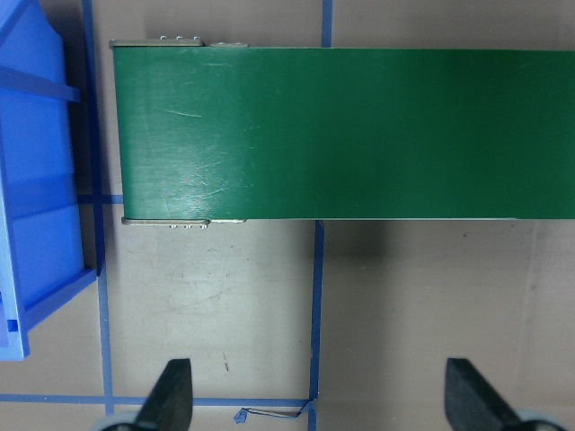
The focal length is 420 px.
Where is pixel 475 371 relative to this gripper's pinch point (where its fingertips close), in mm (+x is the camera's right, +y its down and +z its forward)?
(48, -8, -26)

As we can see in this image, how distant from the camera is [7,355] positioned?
32.4 centimetres

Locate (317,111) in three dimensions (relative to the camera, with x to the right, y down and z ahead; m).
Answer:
(0.024, -0.093, 0.368)

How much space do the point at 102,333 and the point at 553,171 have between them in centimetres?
49.5

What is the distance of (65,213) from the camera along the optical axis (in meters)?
0.418

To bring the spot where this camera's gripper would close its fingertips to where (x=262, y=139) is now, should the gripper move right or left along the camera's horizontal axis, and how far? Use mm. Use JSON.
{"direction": "left", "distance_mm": 37}

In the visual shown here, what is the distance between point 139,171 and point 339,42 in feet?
0.770

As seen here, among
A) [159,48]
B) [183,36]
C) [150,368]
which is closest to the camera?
[159,48]

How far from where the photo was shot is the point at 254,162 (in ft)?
1.230

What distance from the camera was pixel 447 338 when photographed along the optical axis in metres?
0.481

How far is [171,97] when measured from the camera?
1.195 feet

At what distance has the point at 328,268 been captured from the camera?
46.4 centimetres

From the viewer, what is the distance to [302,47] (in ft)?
1.389

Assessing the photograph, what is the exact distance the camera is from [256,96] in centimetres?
36.5

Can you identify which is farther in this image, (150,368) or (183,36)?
(150,368)

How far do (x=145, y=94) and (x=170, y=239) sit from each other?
0.161 meters

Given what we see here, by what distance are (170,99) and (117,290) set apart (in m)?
0.229

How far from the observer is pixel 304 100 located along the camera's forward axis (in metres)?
0.366

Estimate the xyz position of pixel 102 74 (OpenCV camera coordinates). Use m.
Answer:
(-0.191, -0.147, 0.426)

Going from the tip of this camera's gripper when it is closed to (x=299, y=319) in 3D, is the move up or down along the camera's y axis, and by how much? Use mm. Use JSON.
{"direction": "down", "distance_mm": 59}

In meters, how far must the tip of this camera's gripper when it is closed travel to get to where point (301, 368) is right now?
0.345

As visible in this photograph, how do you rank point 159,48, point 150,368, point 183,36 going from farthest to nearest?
point 150,368, point 183,36, point 159,48

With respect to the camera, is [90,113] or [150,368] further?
[150,368]

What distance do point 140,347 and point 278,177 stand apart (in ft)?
0.871

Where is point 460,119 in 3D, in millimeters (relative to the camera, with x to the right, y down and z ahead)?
(152, -87, 370)

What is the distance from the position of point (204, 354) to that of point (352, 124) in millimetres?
306

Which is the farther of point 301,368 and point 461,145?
point 301,368
